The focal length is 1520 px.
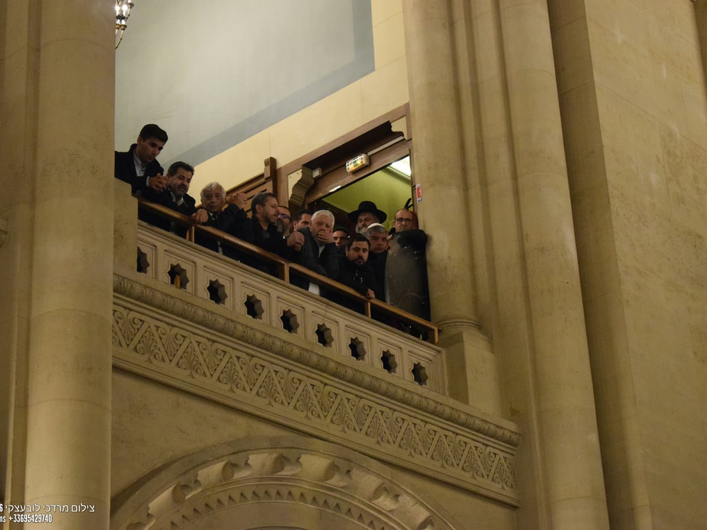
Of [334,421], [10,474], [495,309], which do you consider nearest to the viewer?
[10,474]

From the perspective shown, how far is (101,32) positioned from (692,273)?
6185mm

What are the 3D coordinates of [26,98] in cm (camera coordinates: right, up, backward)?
(-192, 98, -896)

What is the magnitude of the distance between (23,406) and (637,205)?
21.4 feet

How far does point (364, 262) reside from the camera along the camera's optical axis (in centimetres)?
1159

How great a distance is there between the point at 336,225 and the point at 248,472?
16.5ft

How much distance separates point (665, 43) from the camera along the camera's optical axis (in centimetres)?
1446

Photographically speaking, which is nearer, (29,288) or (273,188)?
(29,288)

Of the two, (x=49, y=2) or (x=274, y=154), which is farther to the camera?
(x=274, y=154)

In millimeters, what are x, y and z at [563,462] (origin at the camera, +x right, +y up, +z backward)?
(1572, -1481, -11364)

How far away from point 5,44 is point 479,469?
467 centimetres

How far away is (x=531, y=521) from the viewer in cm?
1140

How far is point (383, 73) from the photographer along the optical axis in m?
15.0

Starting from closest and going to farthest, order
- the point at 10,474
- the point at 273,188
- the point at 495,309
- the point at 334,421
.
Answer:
1. the point at 10,474
2. the point at 334,421
3. the point at 495,309
4. the point at 273,188

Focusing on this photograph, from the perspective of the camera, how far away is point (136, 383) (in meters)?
9.07

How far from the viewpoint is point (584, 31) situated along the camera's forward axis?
43.7ft

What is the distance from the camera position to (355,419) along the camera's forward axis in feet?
34.4

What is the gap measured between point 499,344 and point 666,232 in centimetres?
214

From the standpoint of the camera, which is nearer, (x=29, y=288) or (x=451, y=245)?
(x=29, y=288)

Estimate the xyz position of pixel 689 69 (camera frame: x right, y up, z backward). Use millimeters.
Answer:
(3249, 1887, -14672)

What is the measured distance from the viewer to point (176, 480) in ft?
29.6

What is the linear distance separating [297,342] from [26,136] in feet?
7.67

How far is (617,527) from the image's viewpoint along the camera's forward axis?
37.9 ft
